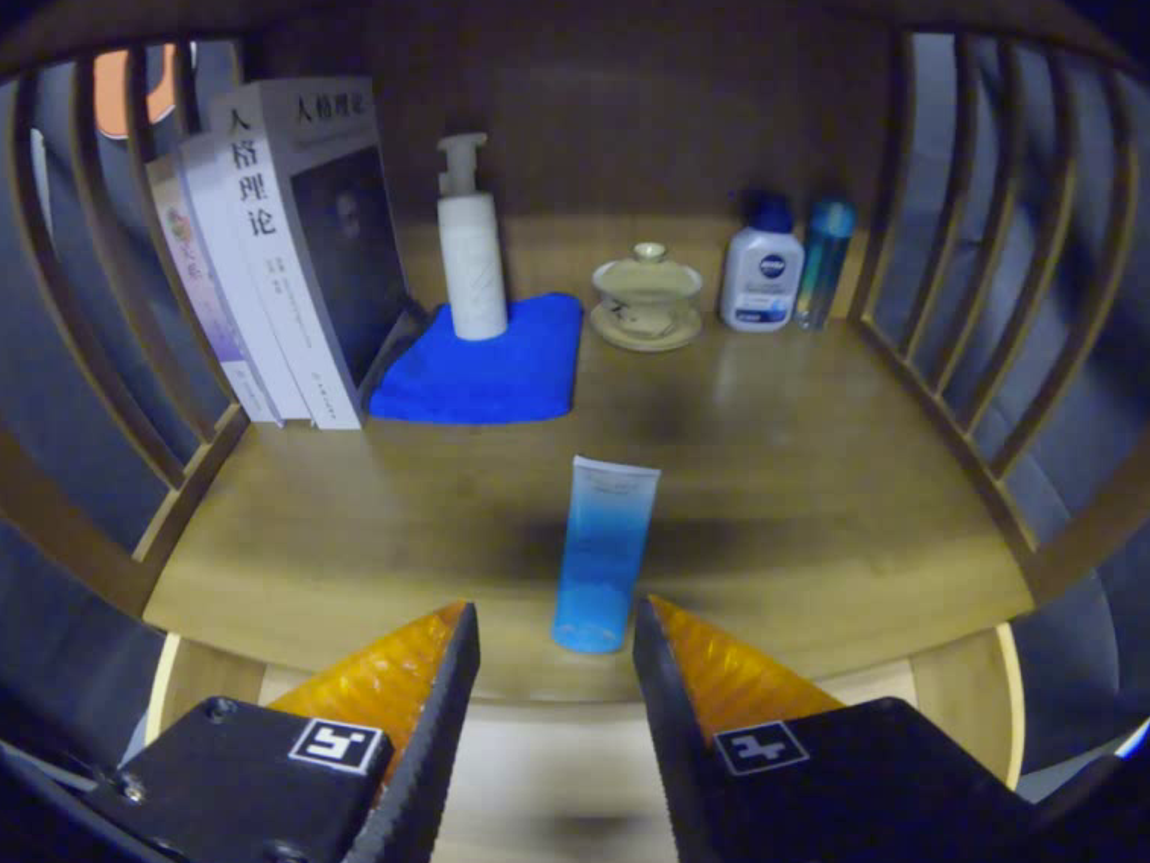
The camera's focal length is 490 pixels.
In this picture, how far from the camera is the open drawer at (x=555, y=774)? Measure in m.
0.168m
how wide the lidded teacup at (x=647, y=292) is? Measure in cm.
7.3cm
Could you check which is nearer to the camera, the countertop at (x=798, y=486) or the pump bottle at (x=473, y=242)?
the countertop
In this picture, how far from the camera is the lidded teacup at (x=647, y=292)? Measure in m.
0.327m
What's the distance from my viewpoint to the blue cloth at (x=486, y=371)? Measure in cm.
32.5cm
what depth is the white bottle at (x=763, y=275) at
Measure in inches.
13.8in
